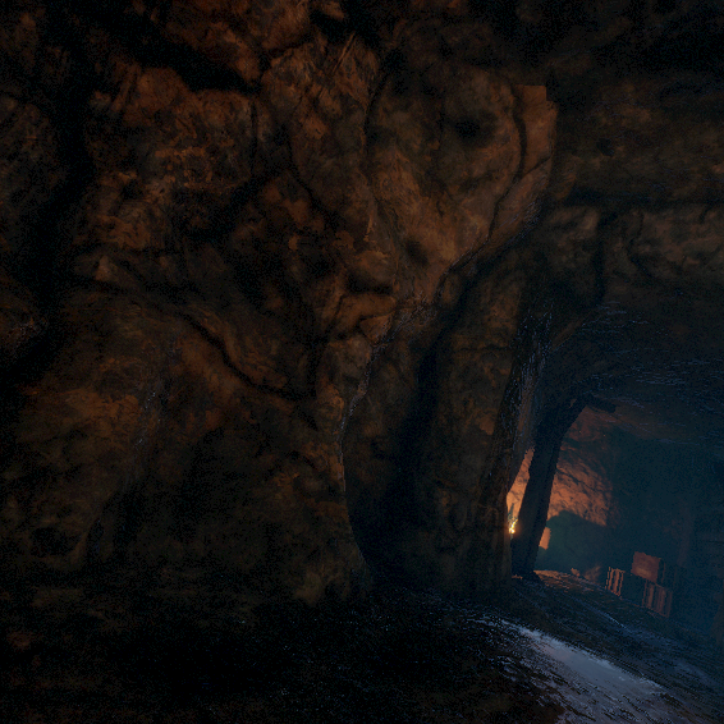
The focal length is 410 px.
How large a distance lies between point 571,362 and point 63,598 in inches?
327

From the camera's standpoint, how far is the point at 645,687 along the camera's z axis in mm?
3217

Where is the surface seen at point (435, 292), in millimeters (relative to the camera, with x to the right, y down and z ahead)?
(919, -866, 5072)

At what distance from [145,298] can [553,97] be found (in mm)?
4175

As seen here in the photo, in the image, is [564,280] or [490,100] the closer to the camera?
[490,100]

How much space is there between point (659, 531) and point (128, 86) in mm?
15359

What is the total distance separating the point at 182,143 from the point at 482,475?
471 centimetres

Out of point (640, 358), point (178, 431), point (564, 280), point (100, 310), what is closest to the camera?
point (100, 310)

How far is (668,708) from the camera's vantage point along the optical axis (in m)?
2.97

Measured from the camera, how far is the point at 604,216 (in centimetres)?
532

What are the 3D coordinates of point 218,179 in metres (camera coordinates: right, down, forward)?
(-1.21, -1.53, 3.44)

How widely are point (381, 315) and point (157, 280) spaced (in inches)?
75.1

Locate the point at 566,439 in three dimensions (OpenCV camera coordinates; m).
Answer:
(6.69, 2.53, 13.37)

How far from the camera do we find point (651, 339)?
6.83 meters

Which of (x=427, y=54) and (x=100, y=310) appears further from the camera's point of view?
(x=427, y=54)

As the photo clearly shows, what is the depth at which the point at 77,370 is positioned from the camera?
2.20 metres

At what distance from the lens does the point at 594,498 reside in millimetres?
12574

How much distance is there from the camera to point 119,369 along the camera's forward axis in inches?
94.6

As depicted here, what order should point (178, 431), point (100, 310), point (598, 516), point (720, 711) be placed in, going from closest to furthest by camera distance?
point (100, 310) < point (178, 431) < point (720, 711) < point (598, 516)

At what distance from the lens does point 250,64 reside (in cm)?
289

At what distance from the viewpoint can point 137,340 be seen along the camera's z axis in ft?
8.49

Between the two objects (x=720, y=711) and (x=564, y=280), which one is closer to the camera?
(x=720, y=711)

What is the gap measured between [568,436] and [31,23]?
14676mm
